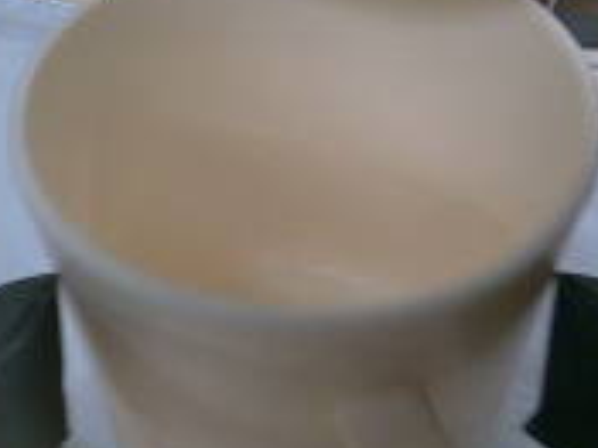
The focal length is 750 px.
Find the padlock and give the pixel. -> not in the image
what is distance of point (155, 408) to the camera -> 9.0 centimeters
Tell me the distance between the camera and point (292, 155). -> 16.6 centimeters
